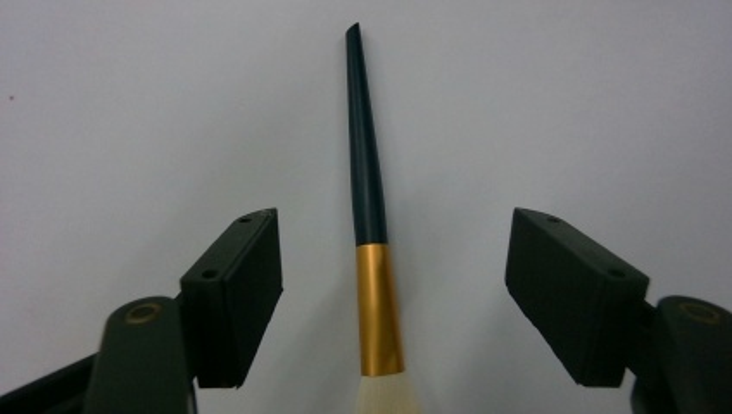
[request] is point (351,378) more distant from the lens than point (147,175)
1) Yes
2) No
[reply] 2
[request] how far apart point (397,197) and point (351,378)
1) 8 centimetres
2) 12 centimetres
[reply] 1
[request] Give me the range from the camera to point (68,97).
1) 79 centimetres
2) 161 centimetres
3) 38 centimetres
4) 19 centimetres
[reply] 4
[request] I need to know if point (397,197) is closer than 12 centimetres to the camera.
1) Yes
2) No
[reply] 2
